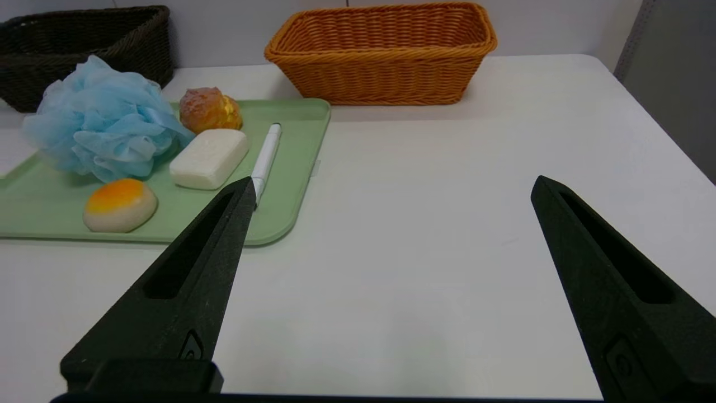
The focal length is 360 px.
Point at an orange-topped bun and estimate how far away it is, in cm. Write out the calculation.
Pixel: (120, 206)
Opposite edges: (119, 179), (119, 232)
Size in the image = 232 - 179 = 53 px
Physical size ≈ 5.5 cm
Depth = focal length * physical size / size in the image = 360 * 5.5 / 53 = 37.4 cm
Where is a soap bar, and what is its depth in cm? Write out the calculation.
Pixel: (202, 167)
Opposite edges: (183, 186), (239, 130)
Size in the image = sqrt((239 - 183)^2 + (186 - 130)^2) = 79 px
Physical size ≈ 9.0 cm
Depth = focal length * physical size / size in the image = 360 * 9.0 / 79 = 41.0 cm
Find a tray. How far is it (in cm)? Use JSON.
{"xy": [46, 193], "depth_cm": 41.7}
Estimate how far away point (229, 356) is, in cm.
26.0
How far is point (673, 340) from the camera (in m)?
0.064
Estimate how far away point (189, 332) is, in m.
0.074
